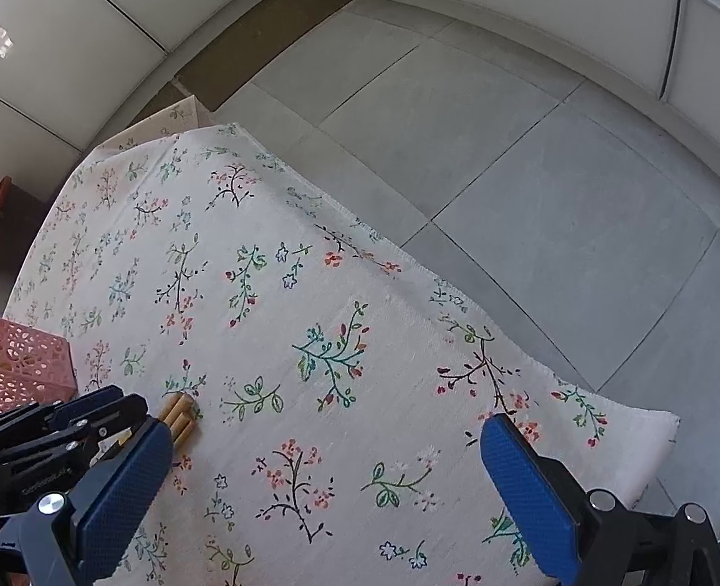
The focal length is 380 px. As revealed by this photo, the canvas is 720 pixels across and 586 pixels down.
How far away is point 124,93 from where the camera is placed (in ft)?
2.915

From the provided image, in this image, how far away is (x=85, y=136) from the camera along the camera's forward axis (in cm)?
88.8

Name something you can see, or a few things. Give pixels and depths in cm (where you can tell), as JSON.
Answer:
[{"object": "orange-brown basket", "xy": [1, 221]}, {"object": "grey tiled floor", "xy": [552, 152], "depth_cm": 46.1}]

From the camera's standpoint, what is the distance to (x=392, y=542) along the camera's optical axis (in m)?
0.155

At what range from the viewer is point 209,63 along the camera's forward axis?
2.965ft

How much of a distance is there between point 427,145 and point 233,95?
20.73 inches

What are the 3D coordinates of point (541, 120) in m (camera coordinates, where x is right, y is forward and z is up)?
(0.270, 0.481, 0.254)

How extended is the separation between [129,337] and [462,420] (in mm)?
255

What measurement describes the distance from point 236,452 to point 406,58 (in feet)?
2.281

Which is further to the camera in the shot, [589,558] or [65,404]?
[65,404]

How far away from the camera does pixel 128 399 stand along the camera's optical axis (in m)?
0.196

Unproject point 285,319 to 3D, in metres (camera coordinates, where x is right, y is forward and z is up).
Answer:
(-0.042, 0.216, -0.015)

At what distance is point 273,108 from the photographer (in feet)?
2.317

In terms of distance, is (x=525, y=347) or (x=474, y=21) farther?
(x=474, y=21)

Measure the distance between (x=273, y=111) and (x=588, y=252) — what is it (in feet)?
2.036

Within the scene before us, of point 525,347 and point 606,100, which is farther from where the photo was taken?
point 606,100

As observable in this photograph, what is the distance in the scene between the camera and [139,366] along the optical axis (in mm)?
254

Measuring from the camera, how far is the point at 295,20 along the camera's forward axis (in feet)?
2.665
